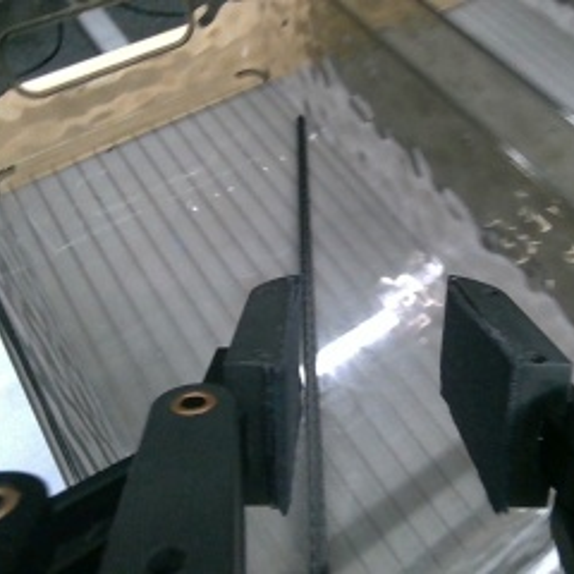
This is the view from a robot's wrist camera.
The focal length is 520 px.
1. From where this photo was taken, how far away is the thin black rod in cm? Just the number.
19.9
